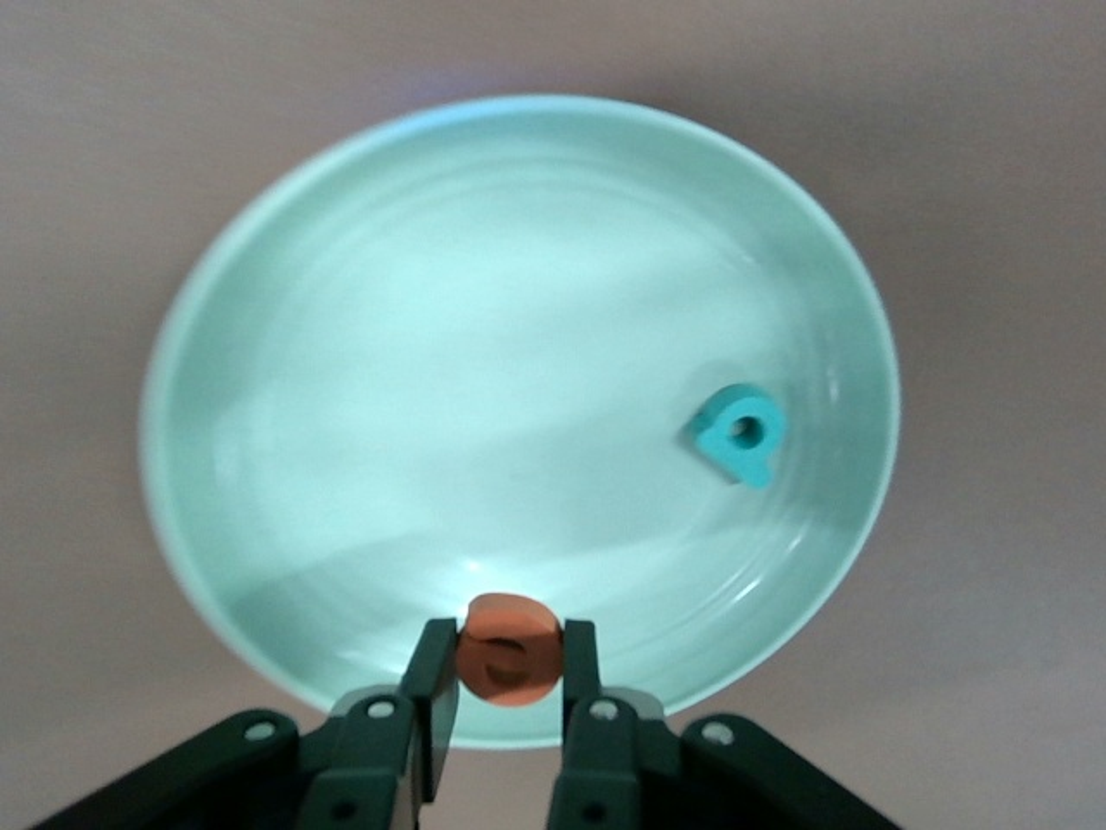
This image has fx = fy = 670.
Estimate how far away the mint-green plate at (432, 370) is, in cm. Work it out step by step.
Real size: about 19.1 cm
Edge pixels: (146, 399), (897, 406)
Size in pixels = sqrt((897 - 146)^2 + (406 - 399)^2) = 751 px
Depth = focal length * real size / size in pixels = 670 * 19.1 / 751 = 17.0 cm
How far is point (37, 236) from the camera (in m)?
0.16
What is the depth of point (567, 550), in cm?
21.7
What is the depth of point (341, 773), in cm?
9.6
